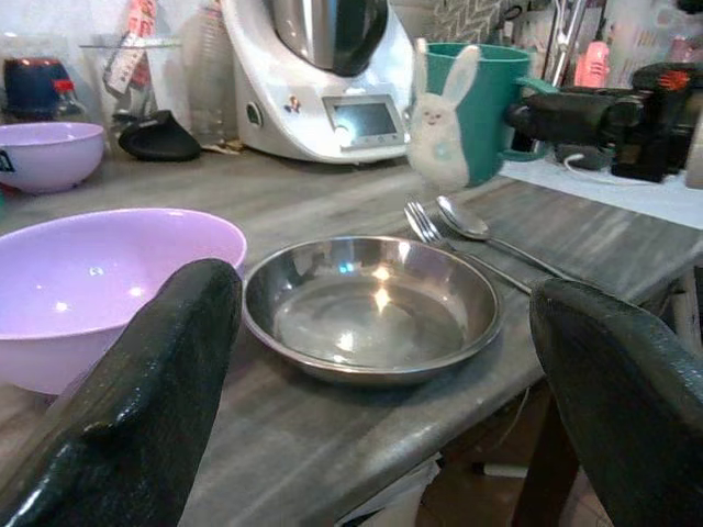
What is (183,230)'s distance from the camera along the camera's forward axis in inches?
11.10

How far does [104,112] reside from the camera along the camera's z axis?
0.64 metres

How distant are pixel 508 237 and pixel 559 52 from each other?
1.650ft

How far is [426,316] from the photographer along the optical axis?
293 millimetres

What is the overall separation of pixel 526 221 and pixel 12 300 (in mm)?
439

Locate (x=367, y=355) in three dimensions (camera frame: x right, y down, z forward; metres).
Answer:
(0.008, 0.056, 0.264)

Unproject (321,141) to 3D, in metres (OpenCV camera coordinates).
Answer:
(-0.042, -0.159, 0.591)

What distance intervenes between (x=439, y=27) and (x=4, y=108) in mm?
750

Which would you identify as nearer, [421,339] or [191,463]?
[191,463]

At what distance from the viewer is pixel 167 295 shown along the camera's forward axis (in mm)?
77

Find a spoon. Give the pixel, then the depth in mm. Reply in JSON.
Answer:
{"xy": [467, 220], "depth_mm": 425}

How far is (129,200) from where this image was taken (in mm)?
491

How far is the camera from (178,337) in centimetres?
6.7

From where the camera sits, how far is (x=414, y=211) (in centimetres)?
43.2

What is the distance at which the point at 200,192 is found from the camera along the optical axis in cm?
52.3

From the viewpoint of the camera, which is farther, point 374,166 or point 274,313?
point 374,166

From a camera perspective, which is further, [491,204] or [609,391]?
[491,204]

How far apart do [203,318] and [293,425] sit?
153mm
